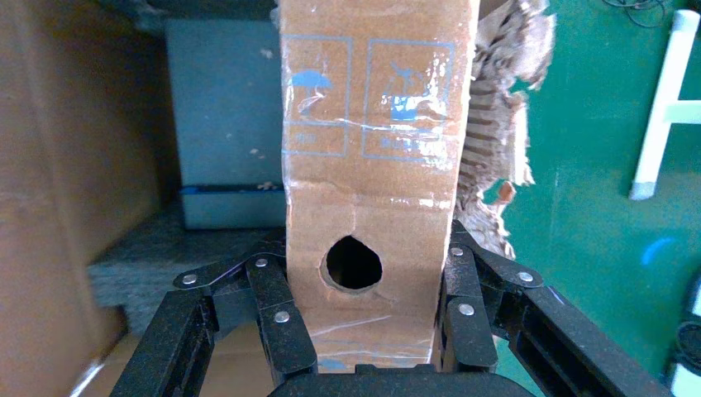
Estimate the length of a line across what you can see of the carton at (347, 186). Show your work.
Physical size ≈ 4.9 cm
Opposite edges: (285, 186), (455, 186)
Apparent size = 455 − 285 = 170 px
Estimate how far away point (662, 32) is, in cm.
33.8
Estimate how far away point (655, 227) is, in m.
0.414
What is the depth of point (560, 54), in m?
0.333
